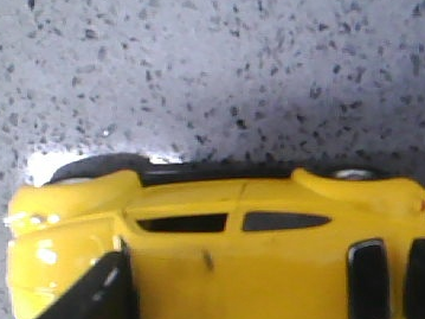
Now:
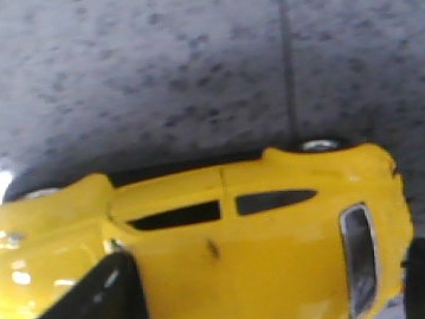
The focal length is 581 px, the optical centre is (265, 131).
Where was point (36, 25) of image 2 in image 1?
out of view
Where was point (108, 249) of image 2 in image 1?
moved
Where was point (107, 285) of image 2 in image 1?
on the gripper
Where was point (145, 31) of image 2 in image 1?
out of view
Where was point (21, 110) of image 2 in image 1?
out of view
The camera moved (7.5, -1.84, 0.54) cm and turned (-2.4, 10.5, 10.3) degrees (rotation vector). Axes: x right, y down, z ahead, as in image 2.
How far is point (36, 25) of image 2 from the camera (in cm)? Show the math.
In image 1: out of view, so can't triangulate
Depth by eye ≈ 14.0 cm
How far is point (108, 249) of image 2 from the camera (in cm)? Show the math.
In image 1: it moved, so can't triangulate
Depth by eye ≈ 11.5 cm
